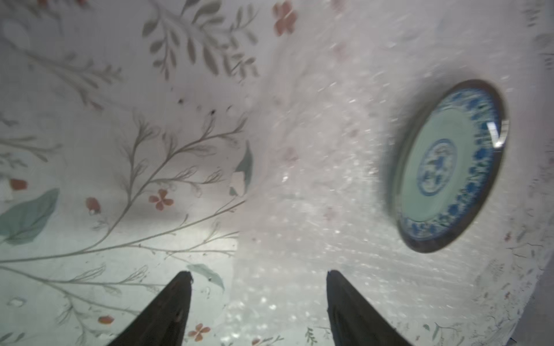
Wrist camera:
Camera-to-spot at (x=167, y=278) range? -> Approximately 12.1cm.
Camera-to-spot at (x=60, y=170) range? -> Approximately 9.2cm.
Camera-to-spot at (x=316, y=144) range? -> Approximately 13.1cm.
